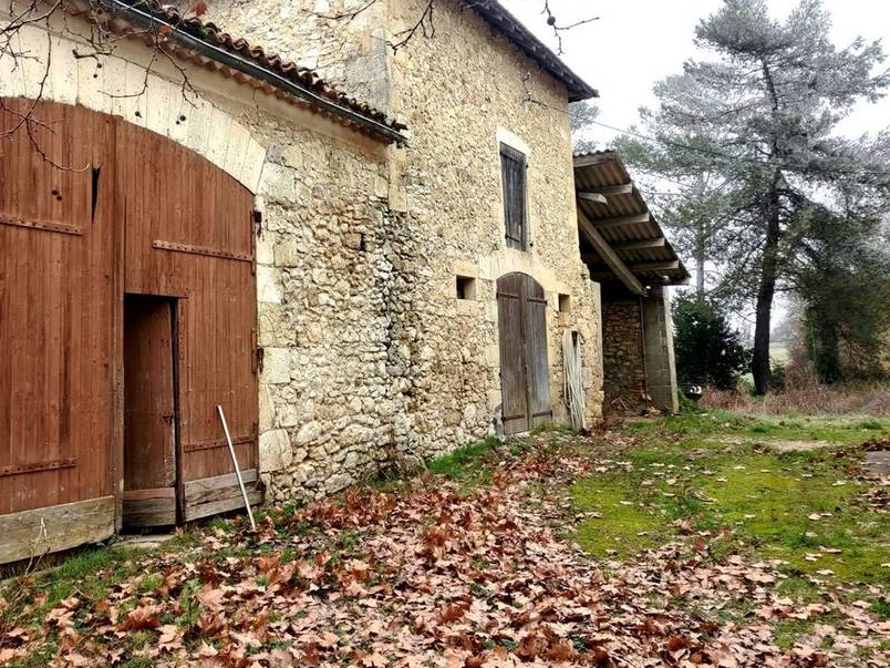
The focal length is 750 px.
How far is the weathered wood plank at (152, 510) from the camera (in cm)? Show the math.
Edge pixels: (122, 508), (176, 508)
Real span ≈ 38.5 cm
Span in the image = 176 - 122 = 54 px
Distance = focal length * real span / span in the image = 750 * 38.5 / 54 = 534.7 cm
